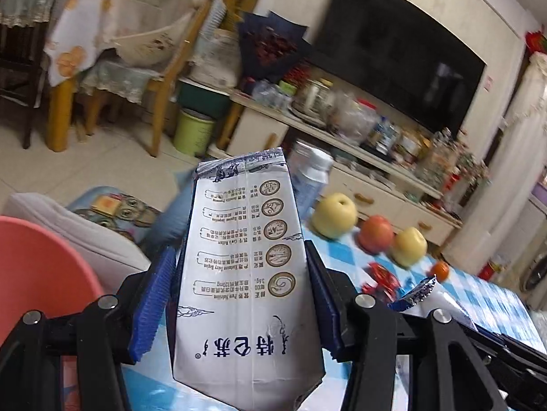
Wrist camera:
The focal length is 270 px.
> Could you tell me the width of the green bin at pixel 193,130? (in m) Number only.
0.21
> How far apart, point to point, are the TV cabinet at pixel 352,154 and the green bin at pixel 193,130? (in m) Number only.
0.90
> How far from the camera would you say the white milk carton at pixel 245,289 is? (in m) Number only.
0.10
